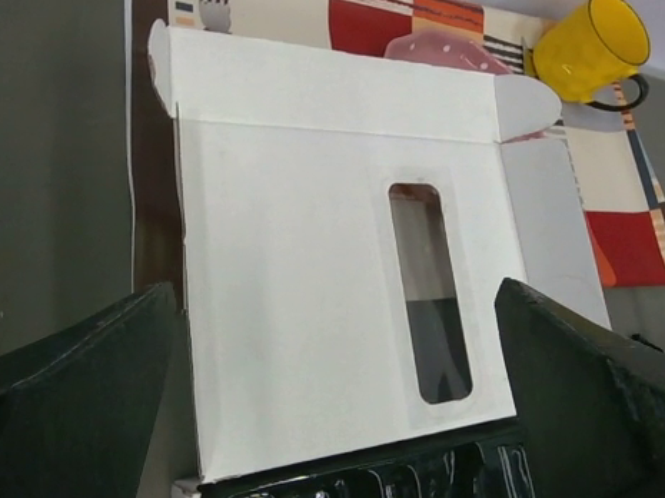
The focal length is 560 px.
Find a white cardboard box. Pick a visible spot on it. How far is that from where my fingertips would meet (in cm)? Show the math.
Where the fingertips would meet: at (334, 296), depth: about 14.9 cm
White cardboard box: at (299, 136), depth: about 36.9 cm
Forward = object depth - fingertip depth = 36.9 - 14.9 = 22.0 cm
Right of the fingertips: about -2.1 cm
Down from the fingertips: about -7.7 cm
Total distance = sqrt(forward^2 + right^2 + down^2) = sqrt(22.0^2 + (-2.1)^2 + (-7.7)^2) = 23.4 cm
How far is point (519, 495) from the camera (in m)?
0.384
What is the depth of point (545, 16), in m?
0.650
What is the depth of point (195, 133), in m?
0.339
